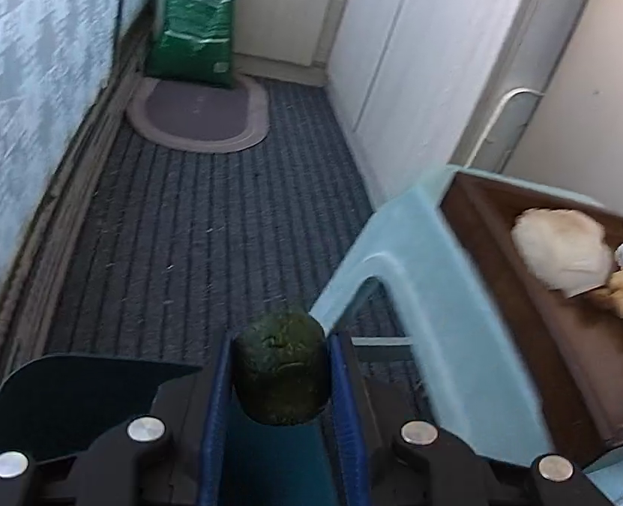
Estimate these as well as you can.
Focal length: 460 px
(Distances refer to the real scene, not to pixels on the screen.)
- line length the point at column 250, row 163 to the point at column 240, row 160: 2.5 cm
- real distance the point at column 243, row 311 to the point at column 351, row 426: 64.7 cm
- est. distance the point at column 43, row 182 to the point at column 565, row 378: 64.2 cm
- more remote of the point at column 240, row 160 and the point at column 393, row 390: The point at column 240, row 160
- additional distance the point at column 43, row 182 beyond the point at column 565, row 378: 40.1 cm
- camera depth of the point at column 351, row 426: 8.7 cm
